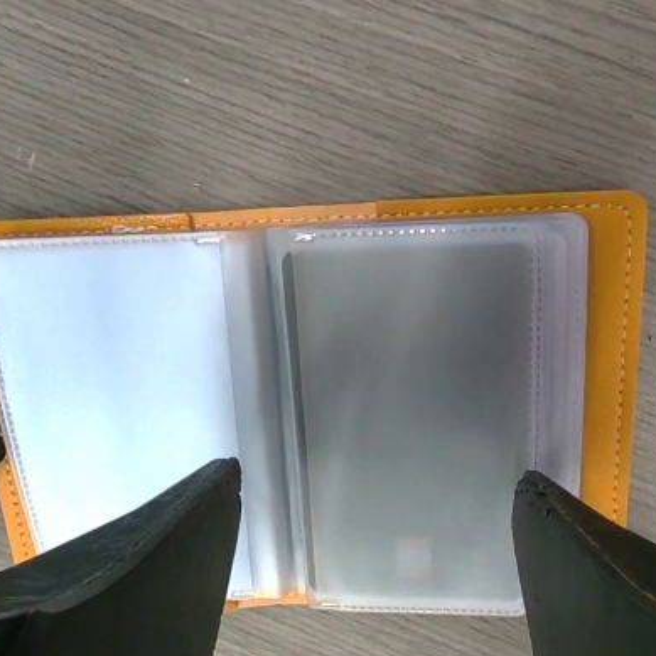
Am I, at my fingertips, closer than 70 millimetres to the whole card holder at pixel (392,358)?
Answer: yes
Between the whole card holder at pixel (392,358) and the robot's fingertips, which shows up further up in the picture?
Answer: the whole card holder at pixel (392,358)
